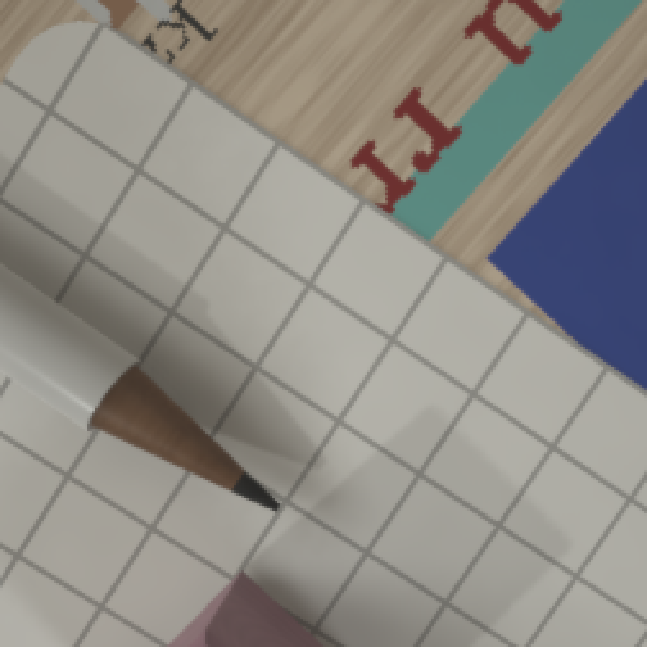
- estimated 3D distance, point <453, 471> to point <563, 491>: 22 mm
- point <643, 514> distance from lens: 174 mm
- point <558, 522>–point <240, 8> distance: 114 mm
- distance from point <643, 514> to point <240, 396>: 83 mm
